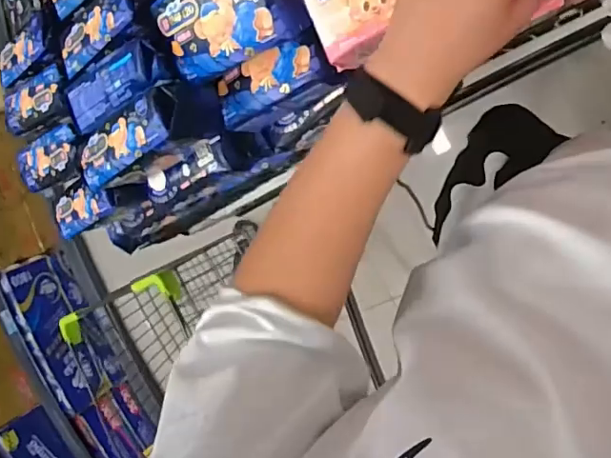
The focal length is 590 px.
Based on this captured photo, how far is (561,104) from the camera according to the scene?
131.2 centimetres

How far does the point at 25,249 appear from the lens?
7.117ft

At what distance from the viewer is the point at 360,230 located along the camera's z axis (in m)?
0.403

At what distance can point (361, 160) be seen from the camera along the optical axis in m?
0.378

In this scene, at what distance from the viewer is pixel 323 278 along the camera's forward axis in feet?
1.333

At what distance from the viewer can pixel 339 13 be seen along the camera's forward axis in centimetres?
48.1

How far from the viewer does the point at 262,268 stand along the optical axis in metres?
0.411
